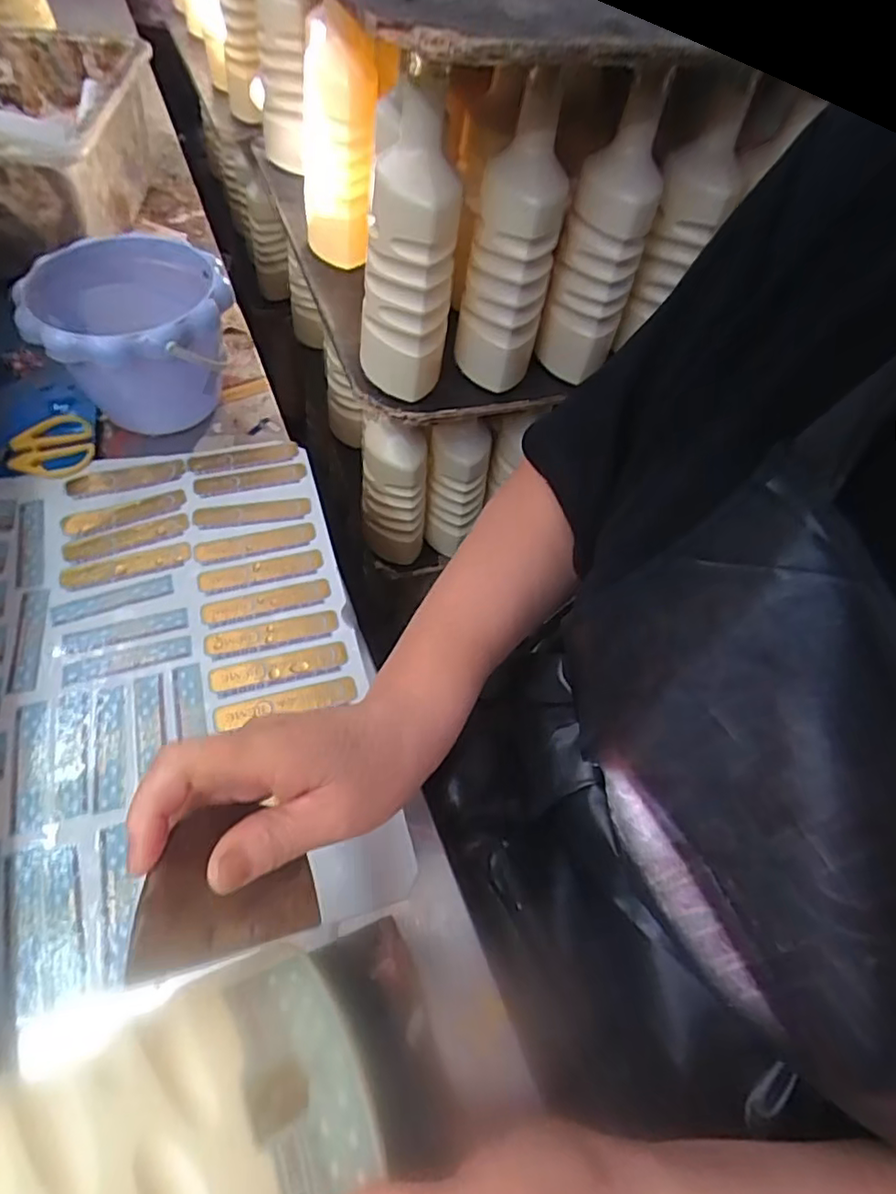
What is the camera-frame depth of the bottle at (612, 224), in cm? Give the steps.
Edges: (656, 66), (560, 380)
Actual size across the view ≈ 28.5 cm
Size in pixels = √((656 − 560)² + (380 − 66)²) = 328 px
Focal length ≈ 610 px
Distance = focal length × actual size ÷ size in pixels = 610 × 28.5 ÷ 328 = 53.0 cm
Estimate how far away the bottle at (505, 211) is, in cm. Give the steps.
Edges: (546, 69), (490, 393)
Actual size across the view ≈ 27.5 cm
Size in pixels = √((546 − 490)² + (393 − 69)²) = 329 px
Distance = focal length × actual size ÷ size in pixels = 610 × 27.5 ÷ 329 = 51.0 cm
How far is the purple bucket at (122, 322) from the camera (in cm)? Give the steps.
Edges: (10, 297), (234, 297)
Actual size across the view ≈ 19.3 cm
Size in pixels = 234 − 10 = 224 px
Distance = focal length × actual size ÷ size in pixels = 610 × 19.3 ÷ 224 = 52.6 cm
